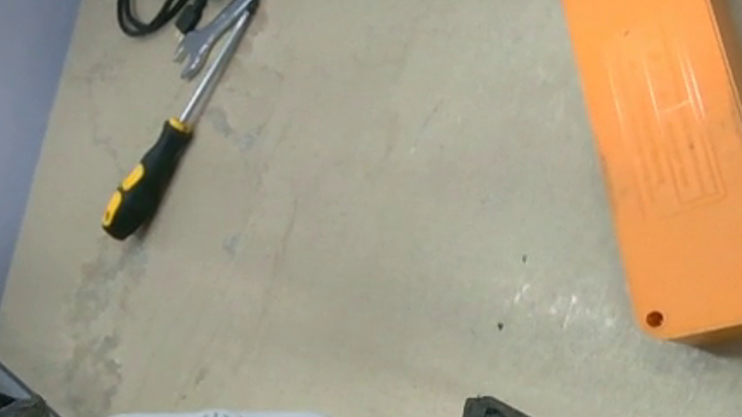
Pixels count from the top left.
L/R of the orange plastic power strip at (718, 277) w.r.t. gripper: Right.
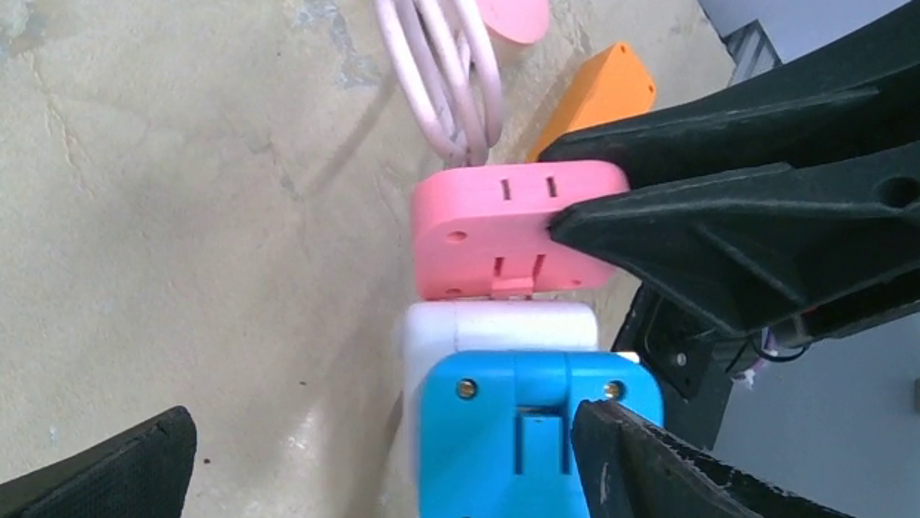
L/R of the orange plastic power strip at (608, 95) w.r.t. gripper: Right.
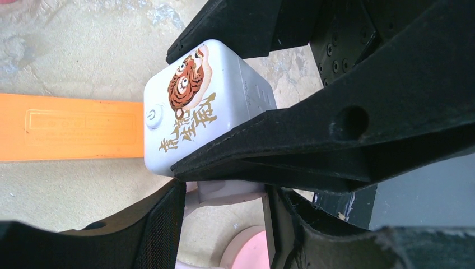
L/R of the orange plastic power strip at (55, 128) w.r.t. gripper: Left.
